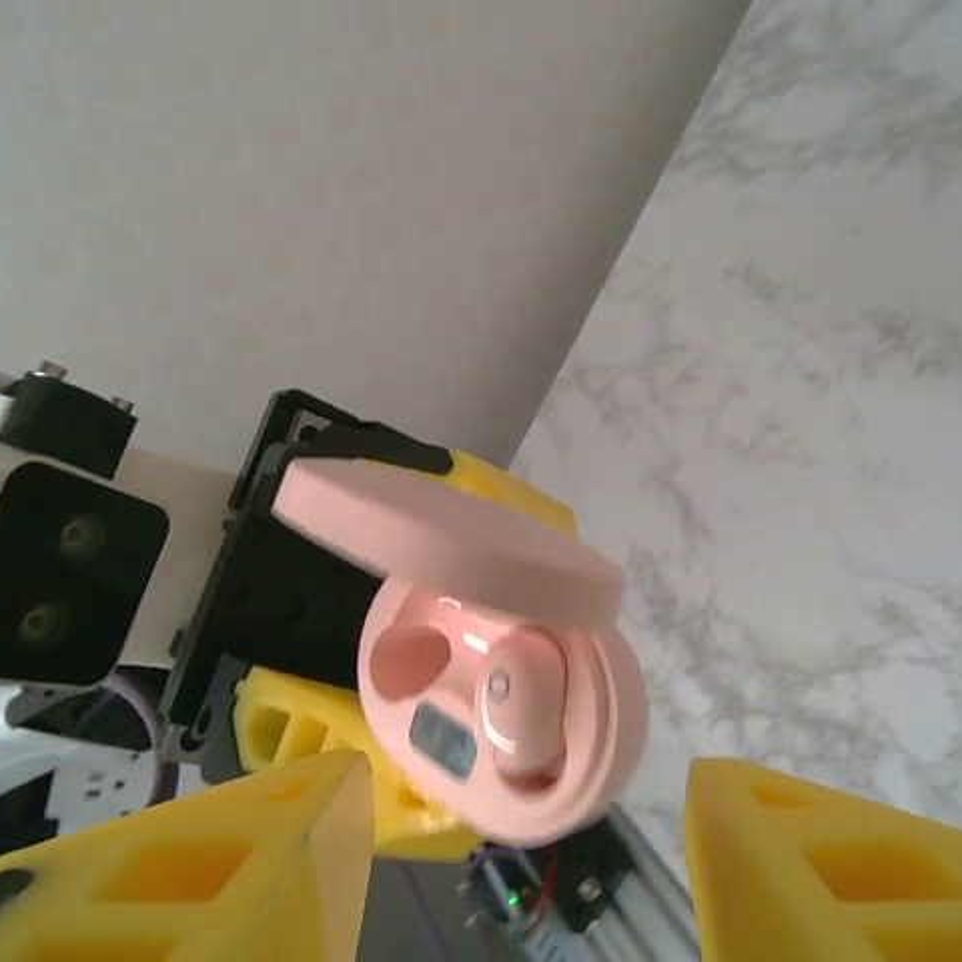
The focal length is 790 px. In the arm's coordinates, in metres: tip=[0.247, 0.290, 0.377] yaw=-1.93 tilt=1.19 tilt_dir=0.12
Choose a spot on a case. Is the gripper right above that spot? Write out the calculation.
Case: pixel (516, 710)
Where the gripper would land: right of the picture
Gap right in the picture ≈ -0.017 m
Gap up in the picture ≈ 0.015 m
Picture right, in the arm's axes = (cos(yaw), sin(yaw)) = (cos(-1.93), sin(-1.93)) = (-0.352, -0.936)
Picture up, in the arm's axes = (-sin(yaw), cos(yaw)) = (0.936, -0.352)
Move = gap right × picture right + gap up × picture up = -0.017 × (-0.352, -0.936) + 0.015 × (0.936, -0.352) = (0.020, 0.011) m
Goal = tip + move = (0.247, 0.290) + (0.020, 0.011) = (0.267, 0.301) m
Distance to move = √(0.020² + 0.011²) = 0.023 m
Lined up (within 0.02 m)? 0.023 ≥ 0.02, so no
